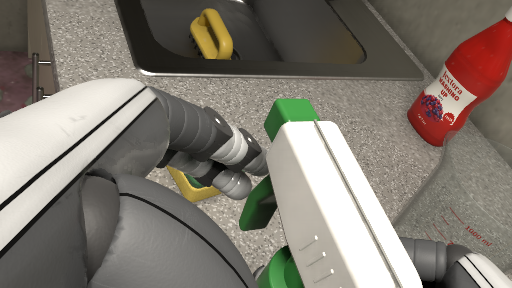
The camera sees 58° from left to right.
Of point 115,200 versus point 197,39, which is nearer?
point 115,200

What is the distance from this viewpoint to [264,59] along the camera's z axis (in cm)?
99.2

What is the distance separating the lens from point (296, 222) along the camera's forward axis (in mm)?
159

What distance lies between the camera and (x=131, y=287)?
80 mm

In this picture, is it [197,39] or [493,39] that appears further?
[197,39]

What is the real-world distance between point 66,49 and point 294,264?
0.484m

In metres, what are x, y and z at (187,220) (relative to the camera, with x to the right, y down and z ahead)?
(-0.013, 0.015, 0.088)

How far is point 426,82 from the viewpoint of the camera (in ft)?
2.626

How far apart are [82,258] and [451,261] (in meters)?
0.168

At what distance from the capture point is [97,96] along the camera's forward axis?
0.108 meters

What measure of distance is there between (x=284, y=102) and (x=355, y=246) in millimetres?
63

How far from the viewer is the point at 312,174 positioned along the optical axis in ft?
0.501

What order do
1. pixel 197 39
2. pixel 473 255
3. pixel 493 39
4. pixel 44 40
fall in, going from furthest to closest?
pixel 44 40 → pixel 197 39 → pixel 493 39 → pixel 473 255

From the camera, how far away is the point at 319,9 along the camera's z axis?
0.904m

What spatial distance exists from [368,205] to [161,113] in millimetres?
74

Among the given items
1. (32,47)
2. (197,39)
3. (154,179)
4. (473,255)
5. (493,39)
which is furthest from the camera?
(32,47)

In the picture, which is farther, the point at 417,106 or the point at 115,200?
the point at 417,106

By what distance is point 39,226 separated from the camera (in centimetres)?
6.7

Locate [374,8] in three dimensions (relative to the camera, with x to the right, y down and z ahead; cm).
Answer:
(24.3, -27.8, 94.4)

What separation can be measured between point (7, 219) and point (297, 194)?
0.348 feet

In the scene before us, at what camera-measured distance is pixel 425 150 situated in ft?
2.166

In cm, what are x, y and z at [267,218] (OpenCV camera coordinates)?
(0.5, 3.4, 21.0)

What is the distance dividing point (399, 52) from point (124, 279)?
0.832m
